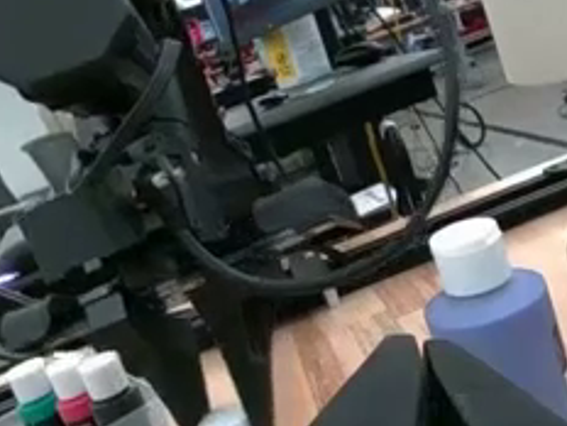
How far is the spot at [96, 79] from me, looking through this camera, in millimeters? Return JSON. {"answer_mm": 349}
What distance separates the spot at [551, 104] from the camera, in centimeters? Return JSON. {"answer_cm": 452.4}
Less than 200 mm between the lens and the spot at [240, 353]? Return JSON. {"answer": false}
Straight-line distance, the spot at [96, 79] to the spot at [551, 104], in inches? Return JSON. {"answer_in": 178.1}
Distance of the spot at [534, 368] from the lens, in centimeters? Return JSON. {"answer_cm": 34.9}
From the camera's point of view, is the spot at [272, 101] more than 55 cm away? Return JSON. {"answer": true}
